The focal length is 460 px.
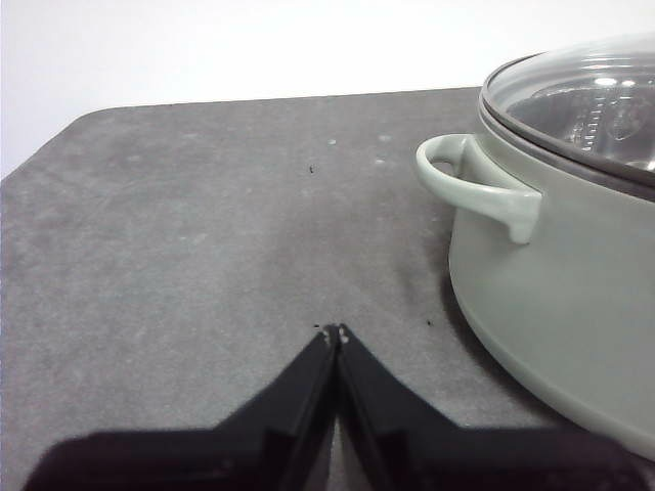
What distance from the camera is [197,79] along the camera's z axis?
0.721 meters

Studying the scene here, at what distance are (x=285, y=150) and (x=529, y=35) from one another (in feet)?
1.452

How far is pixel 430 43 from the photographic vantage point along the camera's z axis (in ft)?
2.335

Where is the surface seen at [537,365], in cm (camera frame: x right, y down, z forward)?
(9.8, 5.8, 22.6)

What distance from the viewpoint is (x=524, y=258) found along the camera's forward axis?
209 mm

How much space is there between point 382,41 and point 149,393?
61.7 centimetres

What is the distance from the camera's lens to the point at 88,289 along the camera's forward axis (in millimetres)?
347

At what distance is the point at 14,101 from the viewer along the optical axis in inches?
28.55

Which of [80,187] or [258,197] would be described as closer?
[258,197]

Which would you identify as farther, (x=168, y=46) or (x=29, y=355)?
(x=168, y=46)

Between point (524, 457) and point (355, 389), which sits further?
point (355, 389)

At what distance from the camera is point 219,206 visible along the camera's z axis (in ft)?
1.464

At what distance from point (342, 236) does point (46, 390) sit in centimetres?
23.0

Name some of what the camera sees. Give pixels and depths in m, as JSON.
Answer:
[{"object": "steamer", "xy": [554, 296], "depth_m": 0.203}]

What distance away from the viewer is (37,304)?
33.6 centimetres

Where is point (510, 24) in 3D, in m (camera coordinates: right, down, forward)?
(0.263, -0.335, 0.704)

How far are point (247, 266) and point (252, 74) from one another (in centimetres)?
46.1

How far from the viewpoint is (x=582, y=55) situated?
30.1 centimetres
